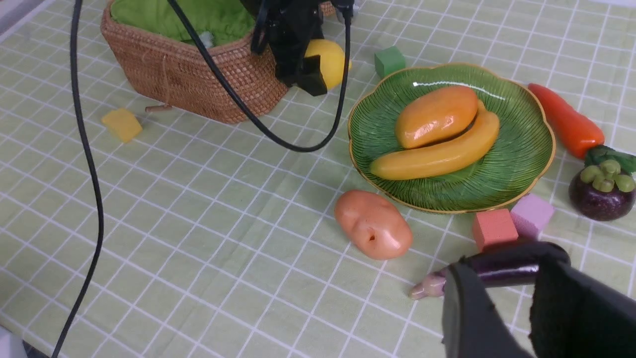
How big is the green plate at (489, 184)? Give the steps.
Physical span ≈ 24.7 cm
Opposite edges: (350, 149), (550, 127)
Span in pixels = √((550 - 350)² + (149 - 127)²) = 201 px
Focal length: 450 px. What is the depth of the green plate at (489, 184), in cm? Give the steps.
Distance = focal length · physical span / span in pixels = 450 · 24.7 / 201 = 55.3 cm
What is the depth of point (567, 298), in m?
0.092
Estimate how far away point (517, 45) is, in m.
0.706
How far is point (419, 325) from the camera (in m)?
0.472
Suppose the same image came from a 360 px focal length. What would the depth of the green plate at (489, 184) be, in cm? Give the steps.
Distance = focal length · physical span / span in pixels = 360 · 24.7 / 201 = 44.2 cm
